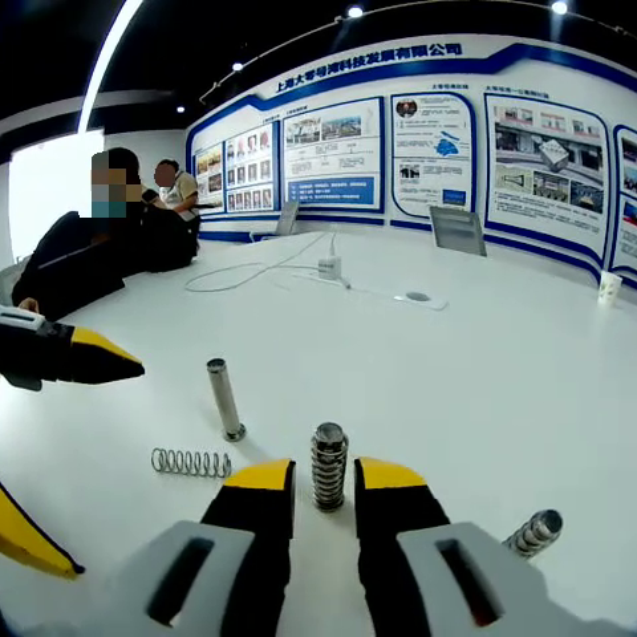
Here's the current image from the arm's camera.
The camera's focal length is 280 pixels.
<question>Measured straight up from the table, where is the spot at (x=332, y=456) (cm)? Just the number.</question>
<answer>4.9</answer>
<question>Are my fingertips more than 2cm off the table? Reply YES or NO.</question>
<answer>YES</answer>
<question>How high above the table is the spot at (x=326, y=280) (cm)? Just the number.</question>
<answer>0.0</answer>
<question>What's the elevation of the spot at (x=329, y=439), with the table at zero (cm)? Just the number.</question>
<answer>5.7</answer>
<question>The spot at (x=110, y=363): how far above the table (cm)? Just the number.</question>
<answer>7.4</answer>
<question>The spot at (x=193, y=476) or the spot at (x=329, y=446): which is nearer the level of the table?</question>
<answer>spot at (x=193, y=476)</answer>
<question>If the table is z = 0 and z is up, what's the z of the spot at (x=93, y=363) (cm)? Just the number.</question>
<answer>7.7</answer>
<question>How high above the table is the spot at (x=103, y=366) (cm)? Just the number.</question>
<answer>7.3</answer>
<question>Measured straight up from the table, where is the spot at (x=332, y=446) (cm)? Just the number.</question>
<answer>5.5</answer>
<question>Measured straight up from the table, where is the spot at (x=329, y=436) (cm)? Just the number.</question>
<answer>5.8</answer>
